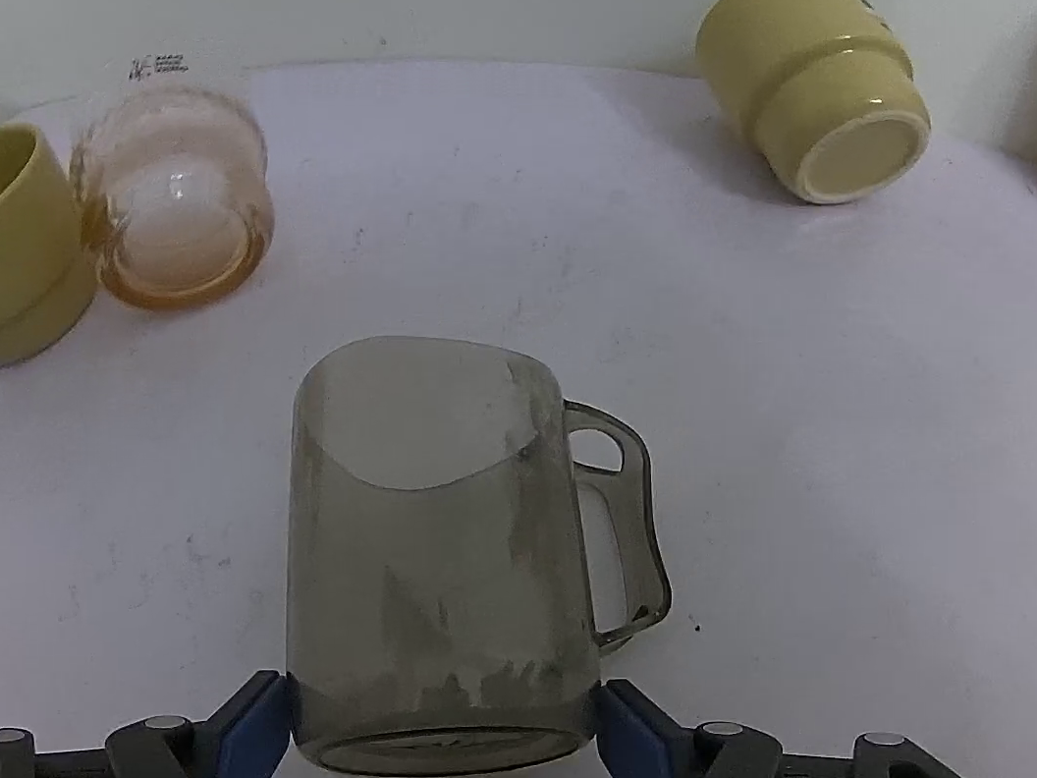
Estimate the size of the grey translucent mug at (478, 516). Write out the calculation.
True span ≈ 8.8 cm
Opposite edges: (478, 344), (478, 771)
Apparent span = 771 − 344 = 427 px
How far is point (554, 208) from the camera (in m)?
0.285
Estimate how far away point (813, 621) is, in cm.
20.7
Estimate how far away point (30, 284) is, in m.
0.245
